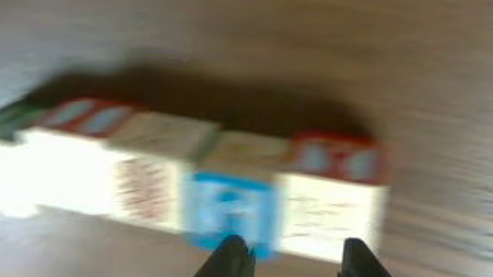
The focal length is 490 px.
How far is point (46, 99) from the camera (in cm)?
19.6
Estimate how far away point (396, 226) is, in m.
0.183
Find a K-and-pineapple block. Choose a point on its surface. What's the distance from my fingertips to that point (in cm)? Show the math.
Where the fingertips would meet: pixel (289, 262), depth ≈ 9.5 cm
K-and-pineapple block: pixel (333, 188), depth ≈ 14.8 cm
Forward = object depth − fingertip depth = 14.8 − 9.5 = 5.3 cm
Right of the fingertips ≈ 1.3 cm
Down from the fingertips ≈ -0.3 cm
Total distance = √(forward² + right² + down²) = √(5.3² + 1.3² + (-0.3)²) = 5.5 cm
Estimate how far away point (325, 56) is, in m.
0.165
